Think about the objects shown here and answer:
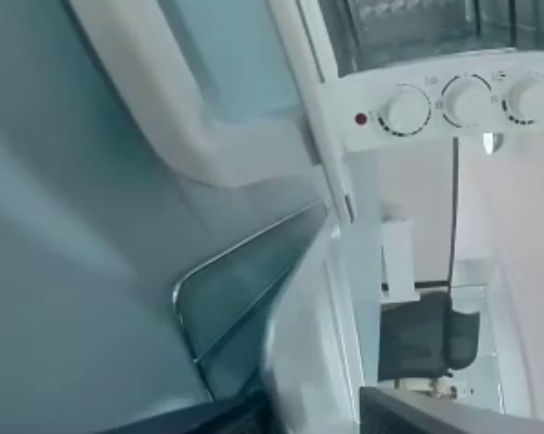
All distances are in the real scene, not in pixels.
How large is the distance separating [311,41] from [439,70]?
11.9 cm

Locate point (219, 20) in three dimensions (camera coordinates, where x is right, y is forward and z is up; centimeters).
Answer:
(-3.3, 14.8, 11.5)

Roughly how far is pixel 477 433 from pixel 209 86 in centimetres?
17.8

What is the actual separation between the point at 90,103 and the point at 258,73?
13.2 cm

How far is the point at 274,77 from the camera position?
0.680ft

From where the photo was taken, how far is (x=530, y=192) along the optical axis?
10.291 feet

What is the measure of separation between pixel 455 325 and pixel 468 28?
121.1 cm

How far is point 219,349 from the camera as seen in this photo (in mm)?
115

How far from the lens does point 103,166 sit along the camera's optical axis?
0.082 metres

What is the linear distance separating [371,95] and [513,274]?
13.157ft

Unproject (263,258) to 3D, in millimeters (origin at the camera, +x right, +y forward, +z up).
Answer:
(-5, 161, -24)

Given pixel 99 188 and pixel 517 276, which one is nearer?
pixel 99 188

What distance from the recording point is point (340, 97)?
0.262 metres

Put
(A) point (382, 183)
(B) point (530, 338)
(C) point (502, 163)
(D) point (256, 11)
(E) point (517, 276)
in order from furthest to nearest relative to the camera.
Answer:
(C) point (502, 163), (E) point (517, 276), (B) point (530, 338), (A) point (382, 183), (D) point (256, 11)

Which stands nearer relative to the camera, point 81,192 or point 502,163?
point 81,192

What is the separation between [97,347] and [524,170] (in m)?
5.253

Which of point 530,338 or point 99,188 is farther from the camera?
point 530,338

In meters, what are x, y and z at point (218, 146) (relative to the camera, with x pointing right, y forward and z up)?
(-0.016, 0.082, 0.021)

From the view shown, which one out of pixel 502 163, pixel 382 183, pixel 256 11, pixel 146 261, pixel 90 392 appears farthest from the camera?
pixel 502 163

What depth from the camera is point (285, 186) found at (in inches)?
7.94

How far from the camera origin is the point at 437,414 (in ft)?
0.211

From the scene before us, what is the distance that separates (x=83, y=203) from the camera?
0.074 meters

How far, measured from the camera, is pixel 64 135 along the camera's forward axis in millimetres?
71
